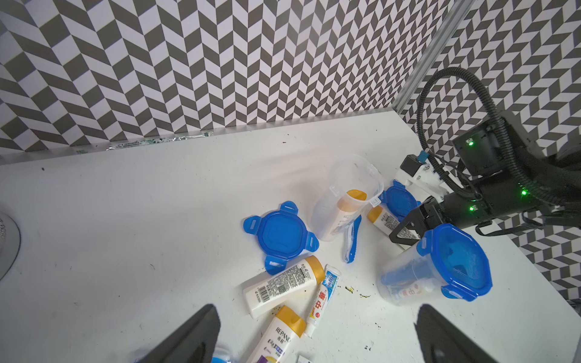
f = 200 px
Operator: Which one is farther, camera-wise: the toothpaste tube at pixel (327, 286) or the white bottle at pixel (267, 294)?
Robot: toothpaste tube
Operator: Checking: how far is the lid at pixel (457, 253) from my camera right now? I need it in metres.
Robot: 0.261
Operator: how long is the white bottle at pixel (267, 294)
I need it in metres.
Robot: 0.118
